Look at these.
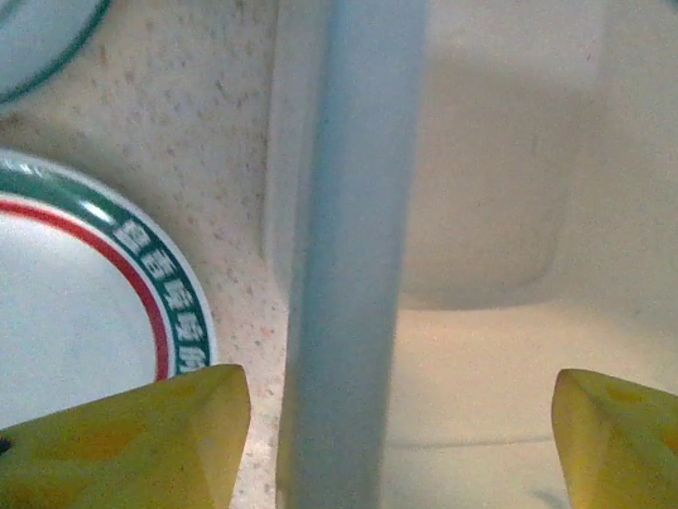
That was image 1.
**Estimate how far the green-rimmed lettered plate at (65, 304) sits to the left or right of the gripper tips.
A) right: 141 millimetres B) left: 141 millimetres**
B

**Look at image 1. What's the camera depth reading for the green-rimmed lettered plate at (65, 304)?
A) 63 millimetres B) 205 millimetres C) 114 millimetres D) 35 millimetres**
B

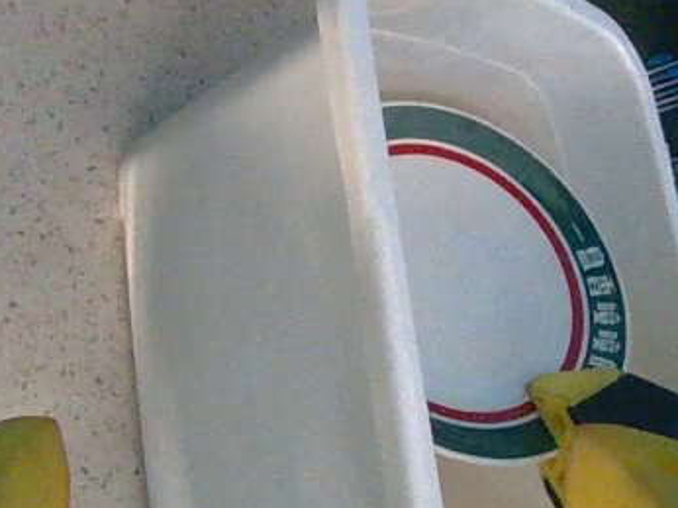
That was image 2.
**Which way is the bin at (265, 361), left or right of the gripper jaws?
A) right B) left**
B

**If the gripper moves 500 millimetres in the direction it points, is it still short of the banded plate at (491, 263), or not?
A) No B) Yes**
A

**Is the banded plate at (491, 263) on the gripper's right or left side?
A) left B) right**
B

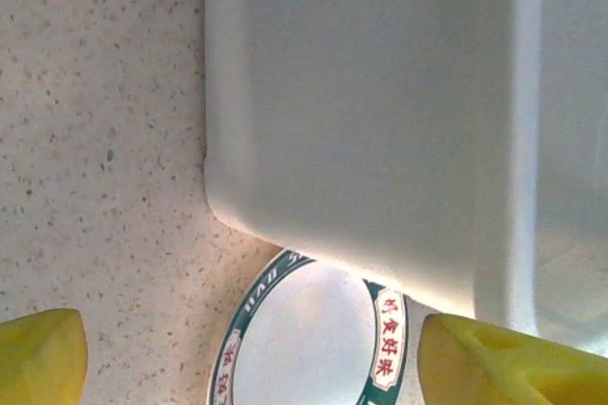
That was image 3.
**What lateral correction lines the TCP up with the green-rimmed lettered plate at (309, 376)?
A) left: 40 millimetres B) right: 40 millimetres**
B

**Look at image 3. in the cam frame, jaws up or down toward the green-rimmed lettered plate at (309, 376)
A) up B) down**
B

